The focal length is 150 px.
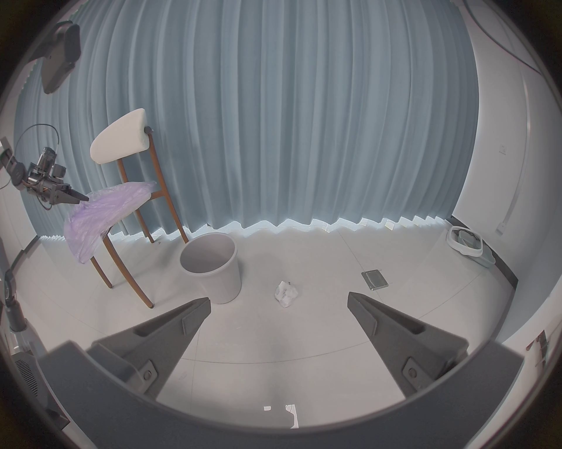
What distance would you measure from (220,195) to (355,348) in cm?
97.1

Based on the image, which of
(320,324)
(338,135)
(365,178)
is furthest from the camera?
(365,178)

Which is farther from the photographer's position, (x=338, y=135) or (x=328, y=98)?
(x=338, y=135)

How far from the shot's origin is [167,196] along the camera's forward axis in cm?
63.0

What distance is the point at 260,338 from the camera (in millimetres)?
452

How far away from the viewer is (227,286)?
0.517 metres

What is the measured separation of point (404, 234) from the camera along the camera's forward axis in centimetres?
93.4

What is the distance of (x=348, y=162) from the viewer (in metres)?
0.795

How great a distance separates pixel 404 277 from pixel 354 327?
401 mm

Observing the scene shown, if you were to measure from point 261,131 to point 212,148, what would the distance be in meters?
0.265

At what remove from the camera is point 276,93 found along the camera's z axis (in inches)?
22.12

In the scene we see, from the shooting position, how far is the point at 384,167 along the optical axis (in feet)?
2.598

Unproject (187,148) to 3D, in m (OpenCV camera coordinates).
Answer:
(-0.501, -0.407, 0.677)

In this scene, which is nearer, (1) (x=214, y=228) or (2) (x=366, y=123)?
(2) (x=366, y=123)

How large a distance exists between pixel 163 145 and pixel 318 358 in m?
1.115

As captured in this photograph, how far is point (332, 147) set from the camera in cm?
74.7

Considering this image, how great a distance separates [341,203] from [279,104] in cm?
68.5

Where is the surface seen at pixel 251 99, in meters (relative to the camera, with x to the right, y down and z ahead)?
(-0.143, -0.589, 0.588)

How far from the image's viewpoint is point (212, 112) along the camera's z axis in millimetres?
595

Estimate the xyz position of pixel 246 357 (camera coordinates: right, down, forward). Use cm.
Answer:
(-11.7, 43.5, 39.3)

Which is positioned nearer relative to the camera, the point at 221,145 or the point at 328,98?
the point at 328,98

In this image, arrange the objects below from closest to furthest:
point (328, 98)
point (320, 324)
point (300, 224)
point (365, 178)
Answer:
point (320, 324) < point (328, 98) < point (365, 178) < point (300, 224)

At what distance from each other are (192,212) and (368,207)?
1.168 m
